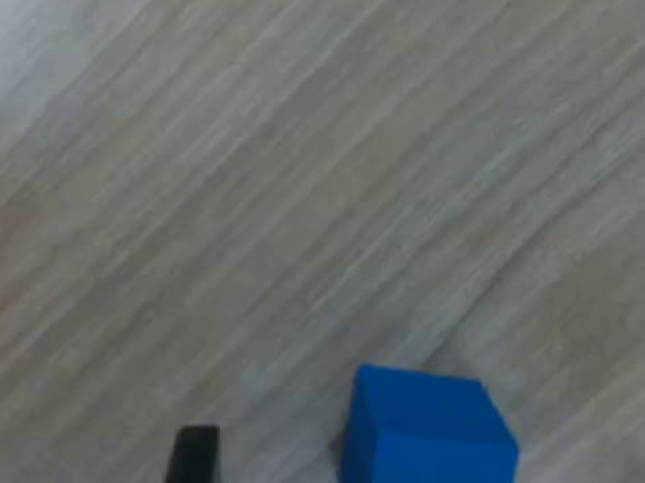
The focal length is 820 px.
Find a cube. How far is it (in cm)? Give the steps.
Pixel: (421, 428)
Edge pixels: (348, 424), (505, 424)
Size in the image = 505 - 348 = 157 px
Physical size ~ 2.9 cm
Depth = focal length * physical size / size in the image = 820 * 2.9 / 157 = 15.1 cm
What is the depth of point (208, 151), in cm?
15.3
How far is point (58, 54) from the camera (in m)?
0.148
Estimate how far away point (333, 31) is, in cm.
15.0
